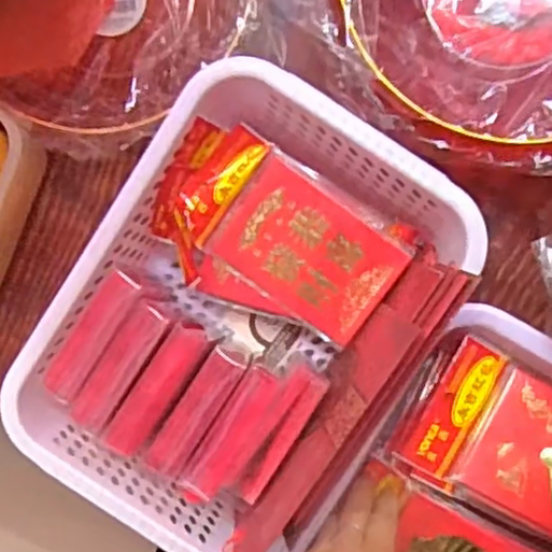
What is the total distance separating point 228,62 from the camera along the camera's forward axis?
0.47 metres

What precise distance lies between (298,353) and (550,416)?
7.27 inches

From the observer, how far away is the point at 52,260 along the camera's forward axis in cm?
56.8

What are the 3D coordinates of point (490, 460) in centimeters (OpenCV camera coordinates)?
(14.3, 12.4, 47.3)

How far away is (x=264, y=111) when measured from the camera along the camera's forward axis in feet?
1.67

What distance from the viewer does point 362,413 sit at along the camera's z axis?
425 mm

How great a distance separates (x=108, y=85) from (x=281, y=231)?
16.6 cm

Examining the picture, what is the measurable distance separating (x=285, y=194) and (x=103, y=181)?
14.9 cm

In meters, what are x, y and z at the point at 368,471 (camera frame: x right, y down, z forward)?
(0.067, 0.143, 0.511)

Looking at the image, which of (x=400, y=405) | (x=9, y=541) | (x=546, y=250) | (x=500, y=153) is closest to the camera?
(x=546, y=250)

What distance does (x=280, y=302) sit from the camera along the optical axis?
516 millimetres

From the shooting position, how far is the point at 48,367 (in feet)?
1.61

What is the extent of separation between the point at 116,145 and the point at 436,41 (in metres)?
0.24

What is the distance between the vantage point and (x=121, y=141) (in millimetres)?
546

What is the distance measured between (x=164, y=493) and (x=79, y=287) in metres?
0.16

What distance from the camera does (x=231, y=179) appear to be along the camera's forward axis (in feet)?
1.65

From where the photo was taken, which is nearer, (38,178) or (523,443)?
(523,443)

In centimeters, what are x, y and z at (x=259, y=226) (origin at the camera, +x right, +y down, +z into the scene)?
(-1.2, -3.3, 50.8)

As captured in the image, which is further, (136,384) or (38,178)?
(38,178)

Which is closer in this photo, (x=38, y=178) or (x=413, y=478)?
(x=413, y=478)

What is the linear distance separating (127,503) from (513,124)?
0.35 m

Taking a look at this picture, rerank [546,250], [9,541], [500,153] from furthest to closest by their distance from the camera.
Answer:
[9,541], [500,153], [546,250]

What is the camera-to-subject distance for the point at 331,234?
505mm
